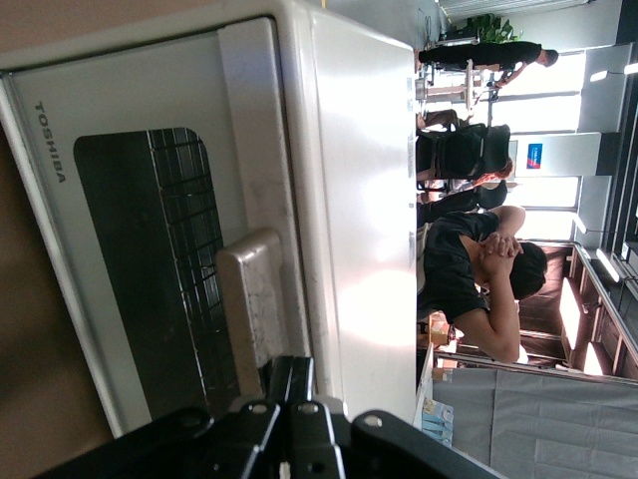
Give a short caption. Black gripper at a white Toshiba oven
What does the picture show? A sideways view of a white Toshiba oven with a black gripper near its handle, and several people in a bright room behind it.
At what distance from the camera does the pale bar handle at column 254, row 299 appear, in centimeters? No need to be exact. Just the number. 14
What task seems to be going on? Apparently opening or closing the oven door
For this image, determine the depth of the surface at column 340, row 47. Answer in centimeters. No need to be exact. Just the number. 16
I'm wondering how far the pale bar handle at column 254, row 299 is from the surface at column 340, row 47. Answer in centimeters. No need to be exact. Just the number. 11
